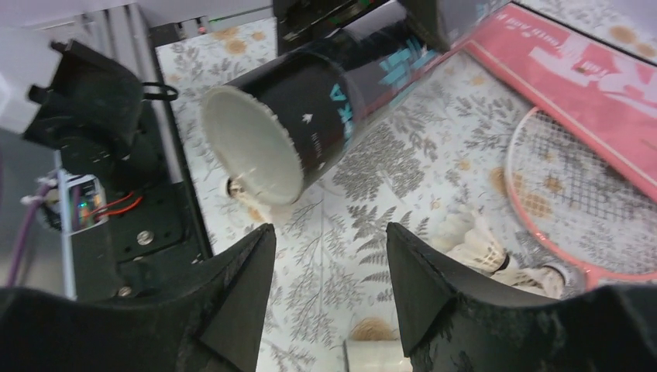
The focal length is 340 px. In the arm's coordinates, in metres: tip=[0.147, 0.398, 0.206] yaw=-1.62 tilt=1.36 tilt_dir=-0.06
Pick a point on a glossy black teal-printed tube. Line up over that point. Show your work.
Glossy black teal-printed tube: pixel (297, 110)
Spot straight below the gripper: (329, 305)
Gap right in the picture ≈ -0.014 m
Gap up in the picture ≈ 0.049 m
Picture right, in the arm's axes = (cos(yaw), sin(yaw)) = (cos(-1.62), sin(-1.62)) = (-0.049, -0.999)
Picture up, in the arm's axes = (-sin(yaw), cos(yaw)) = (0.999, -0.049)
Move = gap right · picture right + gap up · picture up = -0.014 · (-0.049, -0.999) + 0.049 · (0.999, -0.049) = (0.050, 0.012) m
Target = tip + move = (0.147, 0.398) + (0.050, 0.012) = (0.197, 0.410) m
Length of the move = √(0.050² + 0.012²) = 0.051 m
Already lined up (within 0.02 m)? 0.051 ≥ 0.02, so no
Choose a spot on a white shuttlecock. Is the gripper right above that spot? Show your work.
White shuttlecock: pixel (541, 282)
Spot straight below the gripper: (329, 305)
Gap right in the picture ≈ 0.182 m
Gap up in the picture ≈ 0.008 m
Picture right, in the arm's axes = (cos(yaw), sin(yaw)) = (cos(-1.62), sin(-1.62)) = (-0.049, -0.999)
Picture up, in the arm's axes = (-sin(yaw), cos(yaw)) = (0.999, -0.049)
Move = gap right · picture right + gap up · picture up = 0.182 · (-0.049, -0.999) + 0.008 · (0.999, -0.049) = (-0.001, -0.182) m
Target = tip + move = (0.147, 0.398) + (-0.001, -0.182) = (0.146, 0.216) m
Length of the move = √((-0.001)² + (-0.182)²) = 0.182 m
Lined up (within 0.02 m)? 0.182 ≥ 0.02, so no
